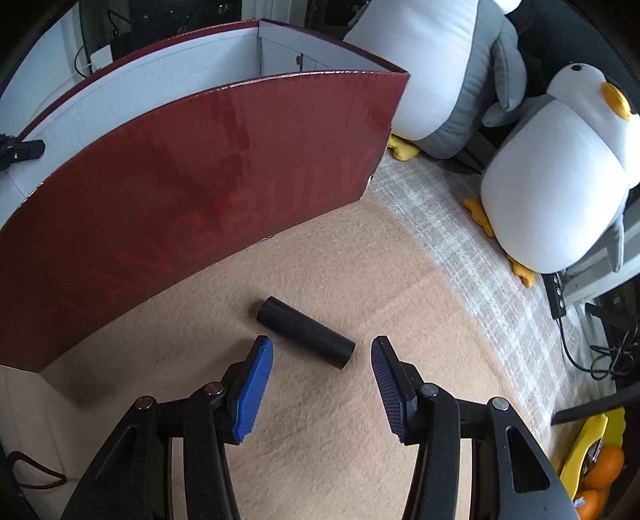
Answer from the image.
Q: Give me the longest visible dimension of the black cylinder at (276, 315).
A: about 5.2 centimetres
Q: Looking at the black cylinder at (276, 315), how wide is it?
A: about 1.4 centimetres
